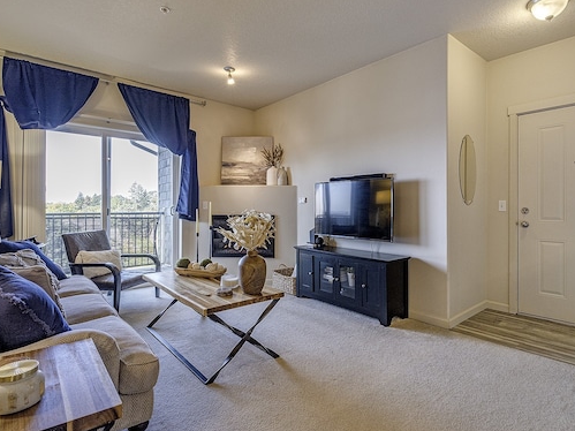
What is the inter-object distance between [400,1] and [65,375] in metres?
3.00

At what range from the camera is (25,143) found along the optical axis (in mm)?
3621

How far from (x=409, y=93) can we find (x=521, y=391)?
262 cm

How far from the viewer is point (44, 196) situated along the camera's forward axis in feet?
12.3

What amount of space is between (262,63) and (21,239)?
124 inches

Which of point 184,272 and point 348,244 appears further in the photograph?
point 348,244

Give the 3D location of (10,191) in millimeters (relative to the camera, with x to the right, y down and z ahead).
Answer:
(-2827, -249, 3509)

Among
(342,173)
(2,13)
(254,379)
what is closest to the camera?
(254,379)

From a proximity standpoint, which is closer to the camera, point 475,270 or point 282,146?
point 475,270

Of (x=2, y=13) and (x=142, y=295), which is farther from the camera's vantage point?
(x=142, y=295)

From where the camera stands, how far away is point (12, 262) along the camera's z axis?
7.84 ft

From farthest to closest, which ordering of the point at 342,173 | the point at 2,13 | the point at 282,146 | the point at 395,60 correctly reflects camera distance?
the point at 282,146, the point at 342,173, the point at 395,60, the point at 2,13

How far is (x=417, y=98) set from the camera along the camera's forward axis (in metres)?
3.22

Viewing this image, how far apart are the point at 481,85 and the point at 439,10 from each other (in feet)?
4.06

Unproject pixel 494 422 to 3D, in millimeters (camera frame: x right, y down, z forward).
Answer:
(1097, 1088, 1780)

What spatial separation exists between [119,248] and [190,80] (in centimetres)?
247

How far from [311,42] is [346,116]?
1.05m

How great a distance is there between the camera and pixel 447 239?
3075mm

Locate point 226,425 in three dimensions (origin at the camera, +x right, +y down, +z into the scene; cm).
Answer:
(-32, 110, 180)

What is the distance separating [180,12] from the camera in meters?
2.68

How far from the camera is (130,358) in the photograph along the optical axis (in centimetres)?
162

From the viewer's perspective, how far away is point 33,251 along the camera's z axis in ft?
9.28

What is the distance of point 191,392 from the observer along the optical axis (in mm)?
2117
